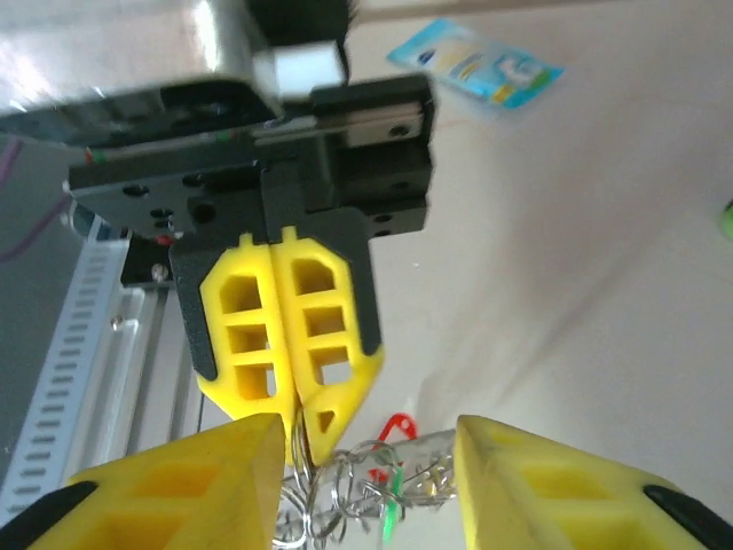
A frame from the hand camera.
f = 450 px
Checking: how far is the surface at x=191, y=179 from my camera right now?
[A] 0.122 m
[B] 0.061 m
[A]
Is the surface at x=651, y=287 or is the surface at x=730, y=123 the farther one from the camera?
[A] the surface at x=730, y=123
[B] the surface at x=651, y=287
[A]
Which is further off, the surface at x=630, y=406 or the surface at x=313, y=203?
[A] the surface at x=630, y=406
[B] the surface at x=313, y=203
[A]
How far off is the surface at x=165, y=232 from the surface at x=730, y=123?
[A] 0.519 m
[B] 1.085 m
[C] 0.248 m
[A]
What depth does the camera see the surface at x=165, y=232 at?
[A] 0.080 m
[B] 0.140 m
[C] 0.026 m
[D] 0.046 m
[B]
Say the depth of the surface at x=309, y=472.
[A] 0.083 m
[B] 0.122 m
[B]
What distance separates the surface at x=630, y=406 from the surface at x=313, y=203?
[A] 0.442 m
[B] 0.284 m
[B]
